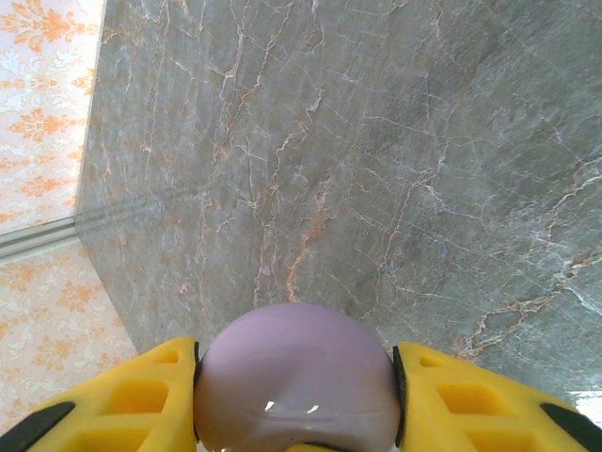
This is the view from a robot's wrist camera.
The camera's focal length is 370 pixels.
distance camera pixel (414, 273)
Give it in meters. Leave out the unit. 0.173
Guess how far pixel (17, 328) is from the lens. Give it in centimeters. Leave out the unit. 57.6
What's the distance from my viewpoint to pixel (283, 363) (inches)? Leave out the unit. 3.0
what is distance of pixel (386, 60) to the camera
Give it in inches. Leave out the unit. 5.9
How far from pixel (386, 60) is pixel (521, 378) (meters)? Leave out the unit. 0.143
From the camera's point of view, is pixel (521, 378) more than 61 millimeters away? yes
